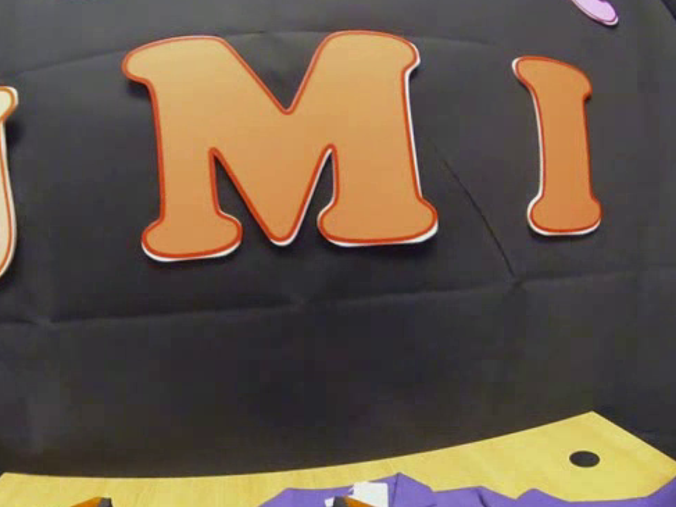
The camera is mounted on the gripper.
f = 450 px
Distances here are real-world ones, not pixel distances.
Question: How much distance lies between point 503,52 and point 476,184, point to point?
Answer: 24.6 centimetres.

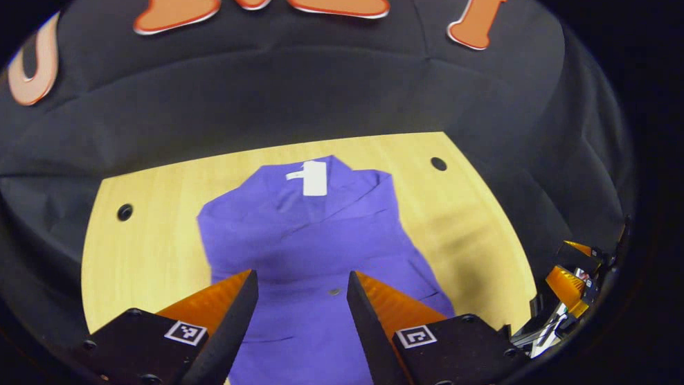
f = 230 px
Question: How much distance lies between the wooden table located at 151,261 and the purple garment located at 313,261, point to point?
Answer: 34.9 centimetres.

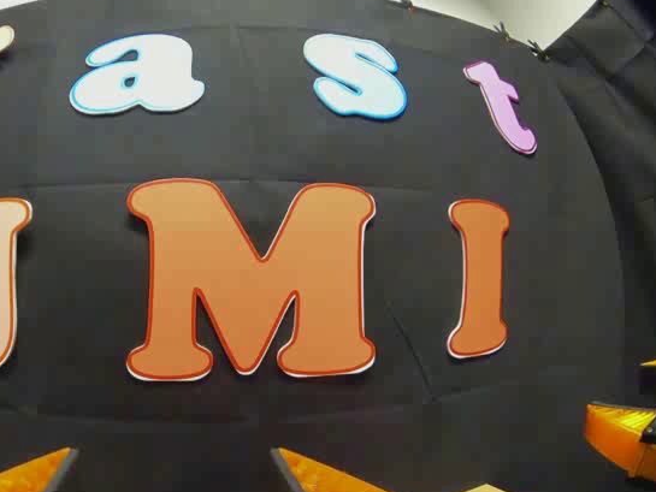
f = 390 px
Question: How much distance lies between point 461,136 and point 291,390, point to point?
Answer: 63.7 centimetres.

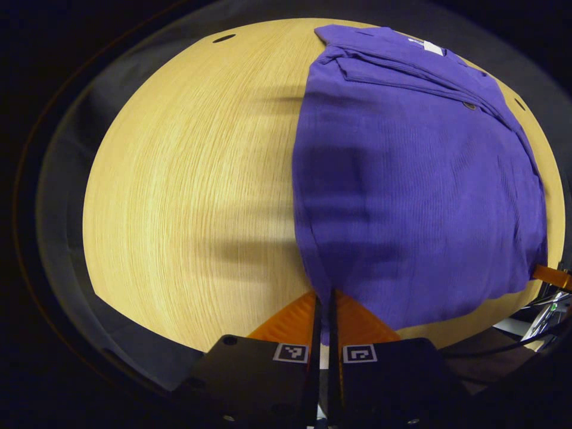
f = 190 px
Question: How much distance lies between the purple garment located at 419,179 and point 379,235, point to point?
Answer: 7.5 centimetres.

